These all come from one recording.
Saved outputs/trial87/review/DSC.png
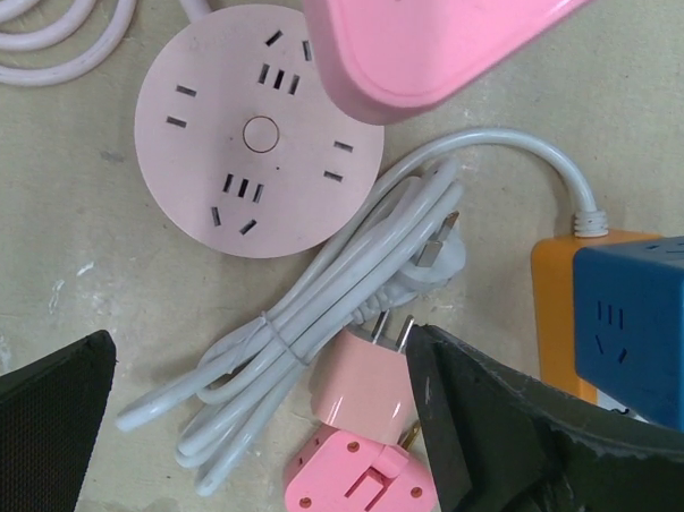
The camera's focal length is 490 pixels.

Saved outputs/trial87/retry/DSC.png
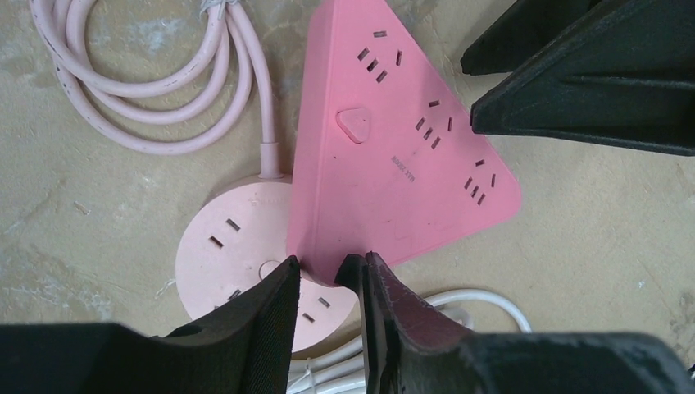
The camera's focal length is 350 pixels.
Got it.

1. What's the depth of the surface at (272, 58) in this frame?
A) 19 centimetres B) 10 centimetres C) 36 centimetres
A
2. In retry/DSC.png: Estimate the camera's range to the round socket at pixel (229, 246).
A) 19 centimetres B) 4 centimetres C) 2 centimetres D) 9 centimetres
A
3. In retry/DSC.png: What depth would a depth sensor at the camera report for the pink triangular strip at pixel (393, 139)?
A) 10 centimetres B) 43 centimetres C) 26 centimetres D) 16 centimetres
D
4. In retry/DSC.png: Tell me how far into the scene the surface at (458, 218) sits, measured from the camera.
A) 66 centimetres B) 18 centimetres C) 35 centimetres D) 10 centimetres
B
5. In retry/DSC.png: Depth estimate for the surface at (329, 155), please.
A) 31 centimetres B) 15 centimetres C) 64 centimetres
B
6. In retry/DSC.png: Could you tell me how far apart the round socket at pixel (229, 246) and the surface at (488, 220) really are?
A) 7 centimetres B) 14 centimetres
B
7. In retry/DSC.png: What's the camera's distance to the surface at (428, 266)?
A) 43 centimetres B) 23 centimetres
B
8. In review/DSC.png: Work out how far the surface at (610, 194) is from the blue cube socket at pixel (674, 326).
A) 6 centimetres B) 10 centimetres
B
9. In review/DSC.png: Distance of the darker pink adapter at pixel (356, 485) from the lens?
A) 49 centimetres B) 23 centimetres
B
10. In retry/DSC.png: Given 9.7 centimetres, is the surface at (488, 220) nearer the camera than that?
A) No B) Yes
A
